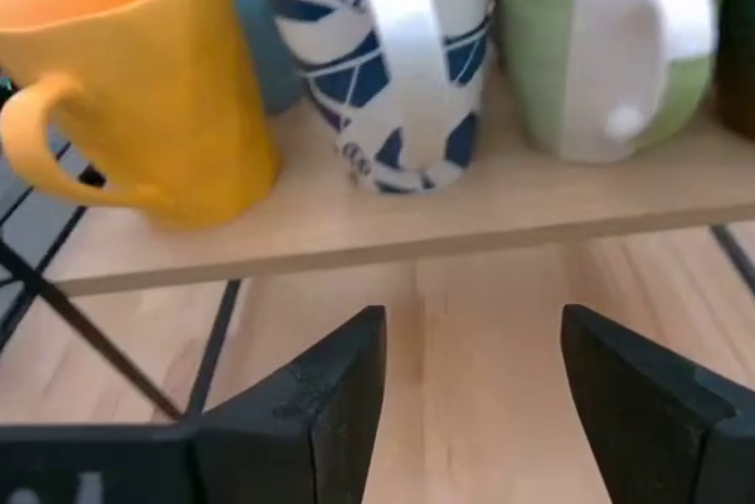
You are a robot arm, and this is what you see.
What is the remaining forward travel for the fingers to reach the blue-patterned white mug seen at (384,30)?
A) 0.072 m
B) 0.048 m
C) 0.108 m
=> B
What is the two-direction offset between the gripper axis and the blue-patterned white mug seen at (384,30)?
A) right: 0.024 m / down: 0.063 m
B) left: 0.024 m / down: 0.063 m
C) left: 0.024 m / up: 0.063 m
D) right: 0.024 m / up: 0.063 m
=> C
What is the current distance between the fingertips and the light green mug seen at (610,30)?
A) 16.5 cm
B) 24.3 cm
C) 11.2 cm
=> C
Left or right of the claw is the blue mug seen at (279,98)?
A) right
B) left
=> B
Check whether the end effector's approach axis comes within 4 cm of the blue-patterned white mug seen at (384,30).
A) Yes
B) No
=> B
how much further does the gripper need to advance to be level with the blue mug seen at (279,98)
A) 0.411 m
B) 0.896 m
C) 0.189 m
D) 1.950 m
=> C
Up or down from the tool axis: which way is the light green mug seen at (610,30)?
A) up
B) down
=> A
